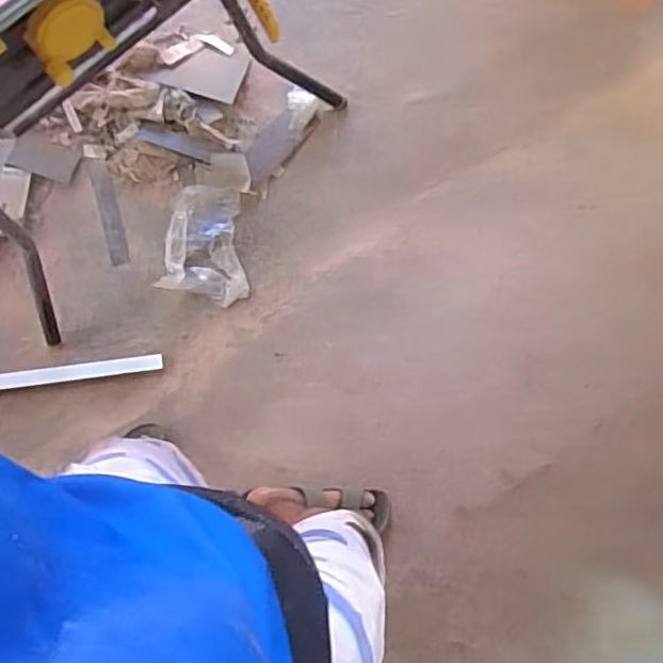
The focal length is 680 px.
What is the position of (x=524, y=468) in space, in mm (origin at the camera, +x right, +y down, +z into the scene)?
(381, 270, 1344)

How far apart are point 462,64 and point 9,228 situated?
105.8cm

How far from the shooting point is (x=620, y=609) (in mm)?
1297

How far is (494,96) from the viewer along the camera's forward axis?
62.97 inches

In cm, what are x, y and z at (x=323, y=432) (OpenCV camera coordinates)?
(-1.7, 20.9, 141.4)

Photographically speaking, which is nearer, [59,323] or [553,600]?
[553,600]

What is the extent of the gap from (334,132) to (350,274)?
0.338 m

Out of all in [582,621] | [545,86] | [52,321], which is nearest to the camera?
[582,621]

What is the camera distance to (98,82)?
147.5 cm

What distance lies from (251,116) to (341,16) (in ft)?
1.078

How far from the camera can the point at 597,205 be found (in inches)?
59.37

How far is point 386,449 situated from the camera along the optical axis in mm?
1384

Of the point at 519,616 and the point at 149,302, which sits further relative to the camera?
the point at 149,302

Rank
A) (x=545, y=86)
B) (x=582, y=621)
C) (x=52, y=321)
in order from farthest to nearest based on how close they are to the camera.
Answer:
1. (x=545, y=86)
2. (x=52, y=321)
3. (x=582, y=621)

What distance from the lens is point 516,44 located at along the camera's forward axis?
1621mm

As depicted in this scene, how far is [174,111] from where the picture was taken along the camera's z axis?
1.488 meters

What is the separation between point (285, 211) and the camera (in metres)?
1.537

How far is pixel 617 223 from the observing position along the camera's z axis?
58.45 inches

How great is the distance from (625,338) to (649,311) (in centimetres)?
7.7

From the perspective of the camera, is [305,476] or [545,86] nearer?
[305,476]

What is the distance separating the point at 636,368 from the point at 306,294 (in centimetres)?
69.9

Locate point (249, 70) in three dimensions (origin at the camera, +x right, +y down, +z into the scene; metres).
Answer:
(-0.185, -0.593, 1.553)

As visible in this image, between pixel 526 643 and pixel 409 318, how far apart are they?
675mm
